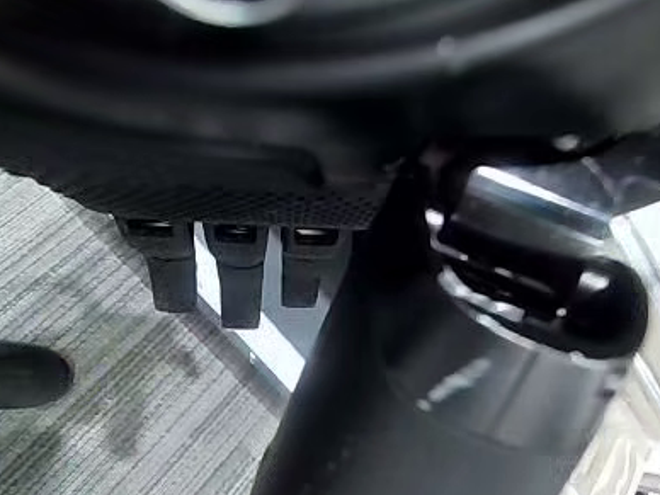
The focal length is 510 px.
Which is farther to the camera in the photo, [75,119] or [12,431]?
[12,431]

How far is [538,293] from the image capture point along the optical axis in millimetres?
62

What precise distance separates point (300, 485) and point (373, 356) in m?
0.024

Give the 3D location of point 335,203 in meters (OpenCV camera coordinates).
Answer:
(0.001, -0.006, 0.074)

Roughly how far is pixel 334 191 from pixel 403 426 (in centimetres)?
3.1

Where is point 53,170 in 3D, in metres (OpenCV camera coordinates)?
(-0.036, -0.010, 0.066)

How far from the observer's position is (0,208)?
55.2 cm

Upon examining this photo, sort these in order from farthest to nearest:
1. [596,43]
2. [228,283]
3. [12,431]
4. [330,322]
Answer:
[12,431] > [228,283] > [330,322] > [596,43]

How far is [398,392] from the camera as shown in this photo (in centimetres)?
6.1

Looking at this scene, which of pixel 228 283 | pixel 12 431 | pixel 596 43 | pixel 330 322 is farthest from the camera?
pixel 12 431

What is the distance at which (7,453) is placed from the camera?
508mm

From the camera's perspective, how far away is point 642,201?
0.062 metres

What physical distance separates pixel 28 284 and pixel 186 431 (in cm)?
25.1

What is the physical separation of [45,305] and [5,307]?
0.038m

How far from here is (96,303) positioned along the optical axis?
58.3 cm

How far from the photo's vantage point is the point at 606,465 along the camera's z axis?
2.582ft

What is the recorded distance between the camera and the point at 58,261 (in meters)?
0.571

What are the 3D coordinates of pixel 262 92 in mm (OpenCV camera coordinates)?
(-7, -16, 55)

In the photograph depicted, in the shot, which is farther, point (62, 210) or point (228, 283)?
point (62, 210)

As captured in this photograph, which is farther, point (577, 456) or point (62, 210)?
point (62, 210)

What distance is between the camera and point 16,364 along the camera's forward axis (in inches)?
19.15

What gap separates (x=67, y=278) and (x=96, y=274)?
3.1 cm

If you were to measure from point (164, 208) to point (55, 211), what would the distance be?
0.576 m
